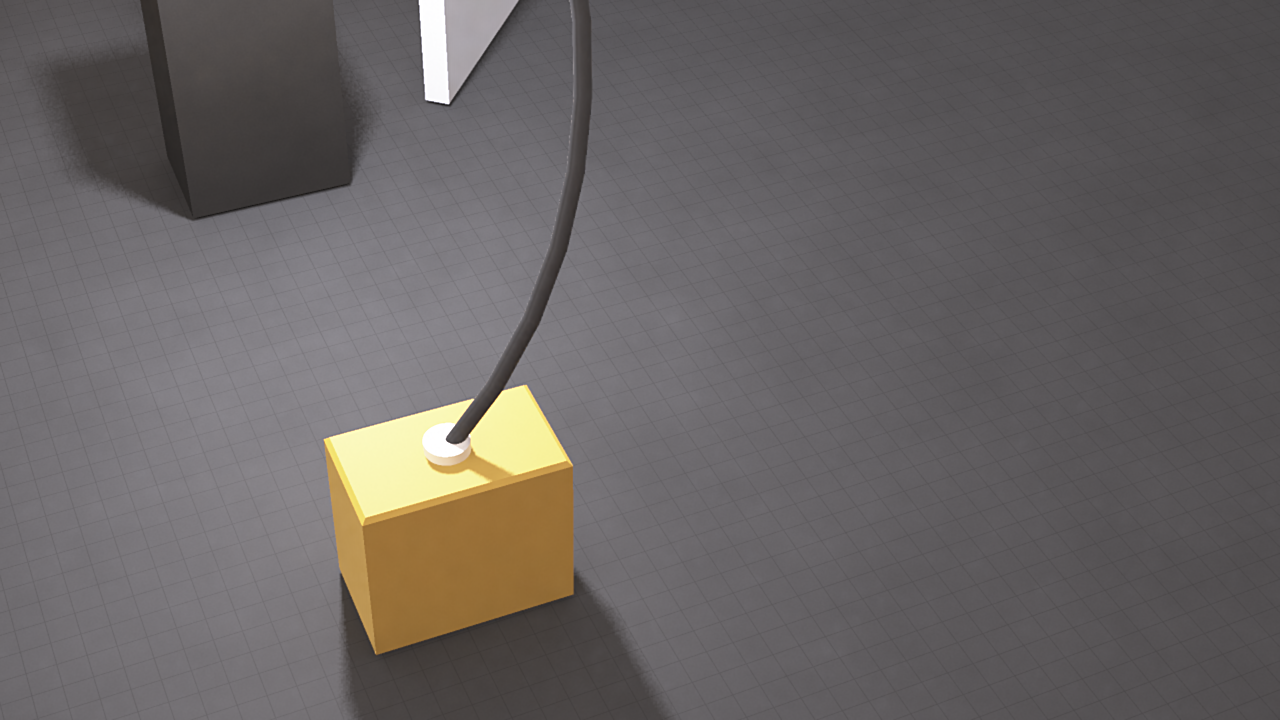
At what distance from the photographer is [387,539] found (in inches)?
28.70

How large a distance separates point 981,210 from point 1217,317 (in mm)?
137

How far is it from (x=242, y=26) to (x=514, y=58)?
0.221 m

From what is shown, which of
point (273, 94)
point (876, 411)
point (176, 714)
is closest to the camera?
point (176, 714)

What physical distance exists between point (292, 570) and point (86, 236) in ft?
0.877

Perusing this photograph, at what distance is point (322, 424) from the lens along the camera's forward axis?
873 millimetres

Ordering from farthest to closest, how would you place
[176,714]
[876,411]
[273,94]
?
[273,94]
[876,411]
[176,714]

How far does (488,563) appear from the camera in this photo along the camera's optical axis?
76.1cm

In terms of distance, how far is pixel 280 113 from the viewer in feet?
3.174

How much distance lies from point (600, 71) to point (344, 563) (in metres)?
0.417

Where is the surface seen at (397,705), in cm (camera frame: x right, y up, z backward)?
(-9.6, -13.7, -75.1)

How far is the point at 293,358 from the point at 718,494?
0.219 meters

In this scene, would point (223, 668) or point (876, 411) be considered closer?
point (223, 668)

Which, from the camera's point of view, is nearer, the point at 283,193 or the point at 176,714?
the point at 176,714

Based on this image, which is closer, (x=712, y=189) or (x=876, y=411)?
(x=876, y=411)

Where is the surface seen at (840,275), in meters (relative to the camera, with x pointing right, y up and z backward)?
(0.102, 0.043, -0.964)

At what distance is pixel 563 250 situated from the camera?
2.334 ft

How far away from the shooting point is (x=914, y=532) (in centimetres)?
82.9

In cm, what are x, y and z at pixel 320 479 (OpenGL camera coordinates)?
(-14.2, -5.3, -84.6)

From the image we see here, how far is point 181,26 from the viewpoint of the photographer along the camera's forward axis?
3.000ft

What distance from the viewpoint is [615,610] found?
791 millimetres

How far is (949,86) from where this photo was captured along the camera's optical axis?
1099 mm

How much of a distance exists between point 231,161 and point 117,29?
207mm
